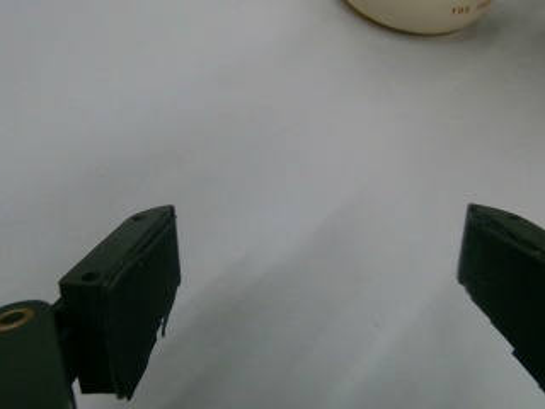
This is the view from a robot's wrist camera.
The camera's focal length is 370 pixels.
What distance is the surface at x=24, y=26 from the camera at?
The depth is 7.8 in.
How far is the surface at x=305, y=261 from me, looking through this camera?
Close to 5.6 in.
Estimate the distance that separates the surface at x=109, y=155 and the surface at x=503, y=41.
About 9.4 in apart.
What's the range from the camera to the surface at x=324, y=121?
The depth is 7.1 in.
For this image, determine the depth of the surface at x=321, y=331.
Estimated at 5.0 in.
